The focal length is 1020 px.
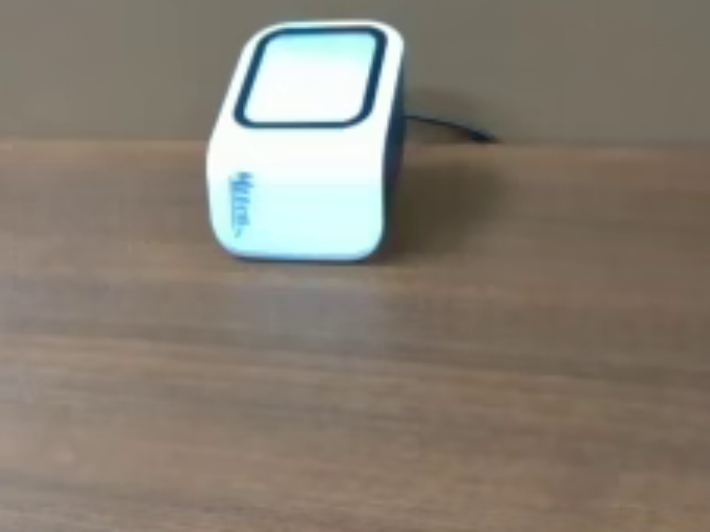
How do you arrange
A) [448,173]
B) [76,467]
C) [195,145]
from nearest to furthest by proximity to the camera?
[76,467]
[448,173]
[195,145]

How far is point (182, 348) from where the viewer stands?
46.2 centimetres

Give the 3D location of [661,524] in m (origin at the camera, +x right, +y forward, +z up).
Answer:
(0.102, 0.344, -0.086)

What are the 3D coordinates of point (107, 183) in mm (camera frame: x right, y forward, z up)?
(-156, 633, 52)

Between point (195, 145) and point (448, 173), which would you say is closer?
point (448, 173)

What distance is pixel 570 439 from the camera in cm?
38.7

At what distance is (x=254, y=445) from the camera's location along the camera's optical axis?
39.6cm

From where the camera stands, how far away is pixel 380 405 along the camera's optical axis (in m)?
0.413

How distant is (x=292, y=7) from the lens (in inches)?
24.49

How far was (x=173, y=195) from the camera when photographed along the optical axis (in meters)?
0.611

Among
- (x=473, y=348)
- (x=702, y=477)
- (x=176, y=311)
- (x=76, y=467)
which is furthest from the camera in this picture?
(x=176, y=311)

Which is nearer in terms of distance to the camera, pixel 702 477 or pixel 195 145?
pixel 702 477

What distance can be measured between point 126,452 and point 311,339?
0.334ft

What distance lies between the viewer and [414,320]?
46.6 cm

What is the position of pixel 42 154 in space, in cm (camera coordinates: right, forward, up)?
(-21.4, 68.6, 7.6)

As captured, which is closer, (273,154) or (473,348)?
(473,348)

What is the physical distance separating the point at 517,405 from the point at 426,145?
0.273m

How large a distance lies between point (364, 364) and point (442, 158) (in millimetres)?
220

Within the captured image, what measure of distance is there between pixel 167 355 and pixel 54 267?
12.0cm

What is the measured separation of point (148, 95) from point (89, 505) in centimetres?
36.8

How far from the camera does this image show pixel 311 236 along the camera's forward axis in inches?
20.12

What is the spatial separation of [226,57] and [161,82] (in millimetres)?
52

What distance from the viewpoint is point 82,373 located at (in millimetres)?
450
